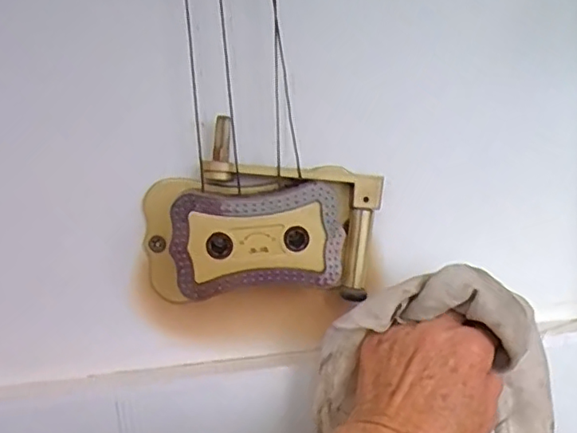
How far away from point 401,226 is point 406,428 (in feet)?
0.56

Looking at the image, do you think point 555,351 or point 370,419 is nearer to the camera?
point 370,419

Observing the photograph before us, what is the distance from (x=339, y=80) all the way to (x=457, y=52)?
8.6 cm

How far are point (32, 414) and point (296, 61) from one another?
0.890ft

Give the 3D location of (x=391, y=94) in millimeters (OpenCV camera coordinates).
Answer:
(68, -80, 398)

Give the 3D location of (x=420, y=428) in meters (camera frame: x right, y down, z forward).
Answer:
(0.065, 0.104, 0.294)

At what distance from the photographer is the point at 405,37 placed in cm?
39.1

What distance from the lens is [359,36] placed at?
0.38 meters

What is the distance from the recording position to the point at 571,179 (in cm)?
41.2

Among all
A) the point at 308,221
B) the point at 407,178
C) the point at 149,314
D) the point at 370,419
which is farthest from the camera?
the point at 407,178

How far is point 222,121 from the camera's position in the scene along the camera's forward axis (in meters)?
0.36

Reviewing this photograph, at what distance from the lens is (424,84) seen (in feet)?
1.32

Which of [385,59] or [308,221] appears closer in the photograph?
[308,221]

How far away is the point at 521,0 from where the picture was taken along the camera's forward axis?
396 millimetres

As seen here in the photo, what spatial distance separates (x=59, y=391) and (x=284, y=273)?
0.16 meters

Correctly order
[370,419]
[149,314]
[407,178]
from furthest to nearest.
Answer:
[407,178]
[149,314]
[370,419]

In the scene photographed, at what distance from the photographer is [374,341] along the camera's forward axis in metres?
0.34

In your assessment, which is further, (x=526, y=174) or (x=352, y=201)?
(x=526, y=174)

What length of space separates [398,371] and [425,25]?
0.22 metres

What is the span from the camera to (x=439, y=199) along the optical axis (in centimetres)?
42.7

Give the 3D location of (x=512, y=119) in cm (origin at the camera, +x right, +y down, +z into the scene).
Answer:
(15.3, -6.6, 41.1)

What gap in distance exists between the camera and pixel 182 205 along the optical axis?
0.34 metres

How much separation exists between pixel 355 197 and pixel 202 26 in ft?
0.44
